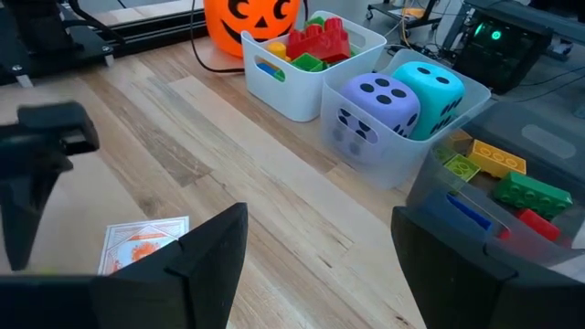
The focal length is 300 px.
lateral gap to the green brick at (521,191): 10 in to the right
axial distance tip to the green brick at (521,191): 8 in
